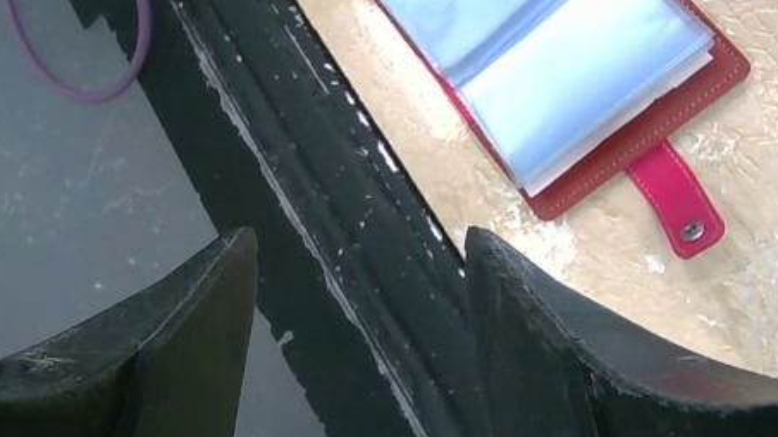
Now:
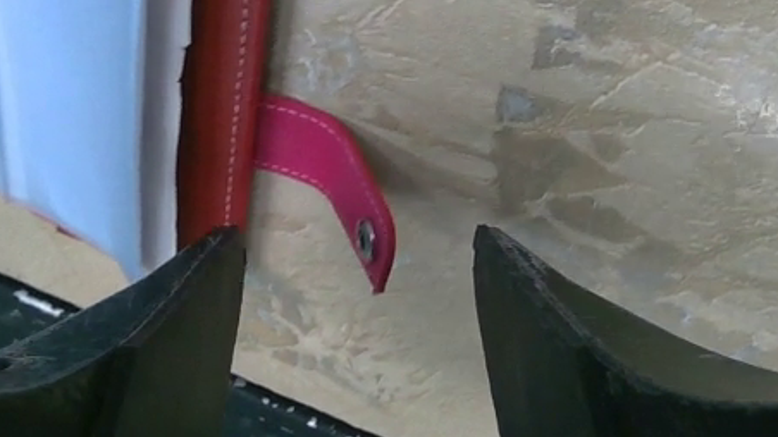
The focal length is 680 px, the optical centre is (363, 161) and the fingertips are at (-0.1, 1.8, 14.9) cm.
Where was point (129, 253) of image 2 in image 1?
[527, 172]
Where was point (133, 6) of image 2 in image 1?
[676, 55]
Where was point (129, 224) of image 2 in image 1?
[545, 157]
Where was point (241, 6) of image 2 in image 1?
[707, 91]
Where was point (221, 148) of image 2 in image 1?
[626, 145]
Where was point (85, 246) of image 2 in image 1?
[470, 145]
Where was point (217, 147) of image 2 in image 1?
[625, 143]
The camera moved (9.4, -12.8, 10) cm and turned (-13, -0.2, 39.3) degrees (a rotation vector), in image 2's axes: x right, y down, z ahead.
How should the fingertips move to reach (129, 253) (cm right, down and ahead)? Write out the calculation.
Same point in image 1: (527, 172)
Lens distortion: small
With the camera's turn undone = (527, 172) rotated by (13, 0.2, -39.3) degrees = (452, -86)
Shift in y = -86 − 253 = -339 px
Pixels from centre = -86 − 161 = -247 px
Depth = (focal length × move down − pixels from centre × move ahead) / shift = (680 × (-12.8) − (-247) × 10) / (-339) = (-8704 − (-2470)) / (-339) = -6234 / (-339) = 18.4 cm
Right of the camera = (x − centre x) × depth / focal length = (129 − 363) × 18.4 / 680 = -6.3 cm
Down from the camera = (y − centre y) × depth / focal length = (253 − 161) × 18.4 / 680 = 2.5 cm
From the fingertips = (right, down, depth) − fingertips = (-6.3, 2.5, 18.4) − (-0.1, 1.8, 14.9) = (-6.2, 0.7, 3.5) cm
Between the fingers? no
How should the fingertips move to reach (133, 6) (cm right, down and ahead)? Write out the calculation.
Same point in image 1: (676, 55)
Lens distortion: small
With the camera's turn undone = (676, 55) rotated by (13, 0.2, -39.3) degrees = (503, -300)
Shift in x = 503 − 133 = 370 px
Pixels from centre = 503 − 363 = 140 px
Depth = (focal length × move right − pixels from centre × move ahead) / shift = (680 × 9.4 − 140 × 10) / 370 = (6392 − 1400) / 370 = 4992 / 370 = 13.5 cm
Right of the camera = (x − centre x) × depth / focal length = (133 − 363) × 13.5 / 680 = -4.6 cm
Down from the camera = (y − centre y) × depth / focal length = (6 − 161) × 13.5 / 680 = -3.1 cm
From the fingertips = (right, down, depth) − fingertips = (-4.6, -3.1, 13.5) − (-0.1, 1.8, 14.9) = (-4.5, -4.9, -1.4) cm
Between the fingers? no
